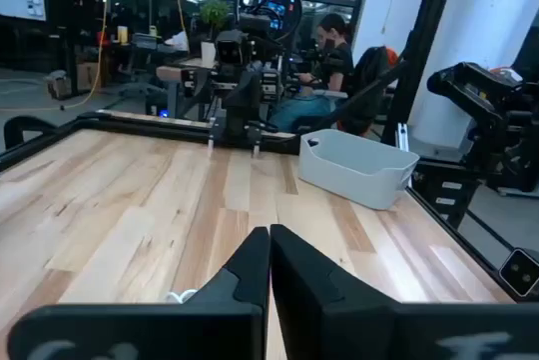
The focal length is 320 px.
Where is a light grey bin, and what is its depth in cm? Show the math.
Location: (368, 176)
Endpoints: (301, 151), (405, 185)
Size in the image = sqrt((405 - 301)^2 + (185 - 151)^2) = 109 px
True size: about 19.1 cm
Depth = focal length * true size / size in the image = 320 * 19.1 / 109 = 56.1 cm
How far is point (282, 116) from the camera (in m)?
2.504
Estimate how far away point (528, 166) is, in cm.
74.8
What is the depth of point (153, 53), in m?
3.735
